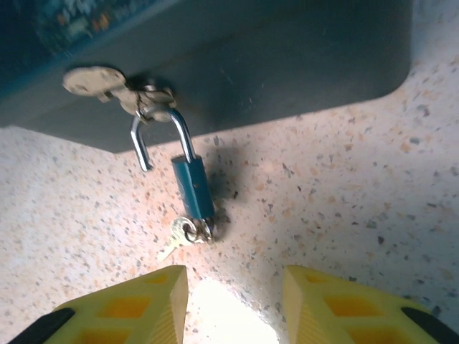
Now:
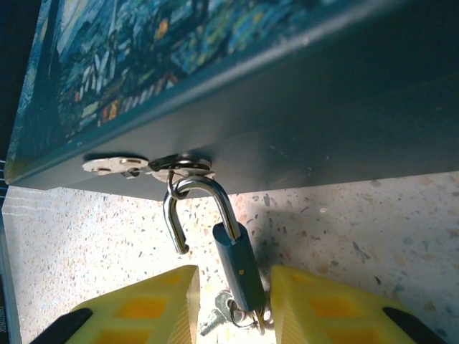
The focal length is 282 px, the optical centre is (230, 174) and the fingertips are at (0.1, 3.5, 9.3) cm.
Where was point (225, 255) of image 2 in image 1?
[183, 173]
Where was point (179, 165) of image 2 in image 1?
[146, 91]
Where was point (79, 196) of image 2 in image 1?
[24, 160]
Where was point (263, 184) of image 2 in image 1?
[213, 122]
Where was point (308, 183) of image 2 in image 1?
[249, 120]
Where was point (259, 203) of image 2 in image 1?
[209, 144]
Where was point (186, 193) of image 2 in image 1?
[152, 120]
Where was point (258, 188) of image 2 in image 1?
[209, 127]
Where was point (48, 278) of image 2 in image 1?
out of view
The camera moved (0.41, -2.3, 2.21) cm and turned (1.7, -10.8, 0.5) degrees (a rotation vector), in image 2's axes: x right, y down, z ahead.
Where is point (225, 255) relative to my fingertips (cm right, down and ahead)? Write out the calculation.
Match in image 1: (183, 173)
Lens distortion: small
Corrected for the turn = (183, 173) rotated by (-1.7, 10.8, -0.5) degrees = (237, 182)
Disparity in y = 182 - 255 = -73 px
Pixels from centre = 182 - 174 = 8 px
Depth = (focal length · move down - pixels from centre · move ahead) / disparity = (282 · (-2.3) - 8 · 2.21) / (-73) = (-648.6 - 17.68) / (-73) = -666.28 / (-73) = 9.1 cm
Right of the camera = (x - centre x) · depth / focal length = (225 - 230) · 9.1 / 282 = -0.2 cm
Down from the camera = (y - centre y) · depth / focal length = (255 - 174) · 9.1 / 282 = 2.6 cm
From the fingertips = (right, down, depth) - fingertips = (-0.2, 2.6, 9.1) - (0.1, 3.5, 9.3) = (-0.3, -0.9, -0.2) cm
Would closing now pinch that exact spot? yes
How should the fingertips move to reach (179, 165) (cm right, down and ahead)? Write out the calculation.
Match in image 1: (146, 91)
Lens distortion: small
Corrected for the turn = (146, 91) rotated by (-1.7, 10.8, -0.5) degrees = (201, 103)
Disparity in y = 103 - 165 = -62 px
Pixels from centre = 103 - 174 = -71 px
Depth = (focal length · move down - pixels from centre · move ahead) / disparity = (282 · (-2.3) - (-71) · 2.21) / (-62) = (-648.6 - (-156.91)) / (-62) = -491.69 / (-62) = 7.9 cm
Right of the camera = (x - centre x) · depth / focal length = (179 - 230) · 7.9 / 282 = -1.4 cm
Down from the camera = (y - centre y) · depth / focal length = (165 - 174) · 7.9 / 282 = -0.3 cm
From the fingertips = (right, down, depth) - fingertips = (-1.4, -0.3, 7.9) - (0.1, 3.5, 9.3) = (-1.5, -3.8, -1.4) cm
Would closing now pinch that exact spot? no
